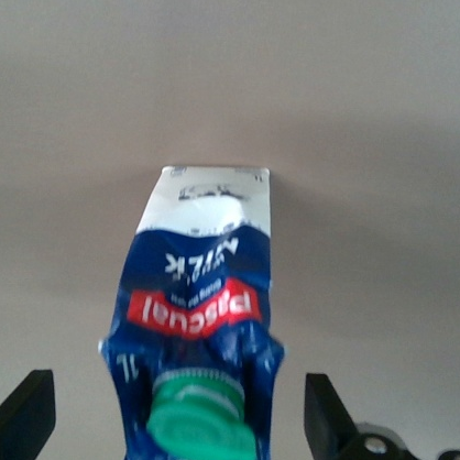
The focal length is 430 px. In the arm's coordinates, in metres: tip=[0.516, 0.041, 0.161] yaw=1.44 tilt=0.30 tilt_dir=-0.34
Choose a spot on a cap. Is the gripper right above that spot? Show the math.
Cap: at (199, 415)
Where the gripper would land: (183, 383)
Gap right in the image ≈ 0.010 m
Gap up in the image ≈ 0.018 m (measured in the arm's xy plane; from this camera angle, the point appears below the landing spot)
Image right, in the arm's axes = (cos(yaw), sin(yaw)) = (cos(1.44), sin(1.44)) = (0.130, 0.991)
Image up, in the arm's axes = (-sin(yaw), cos(yaw)) = (-0.991, 0.130)
Move = gap right × image right + gap up × image up = 0.010 × (0.130, 0.991) + 0.018 × (-0.991, 0.130) = (-0.017, 0.012) m
New position = tip + move = (0.516, 0.041) + (-0.017, 0.012) = (0.499, 0.053) m
Length of the move = √((-0.017)² + 0.012²) = 0.021 m
Lined up (within 0.02 m)? 0.021 ≥ 0.02, so no
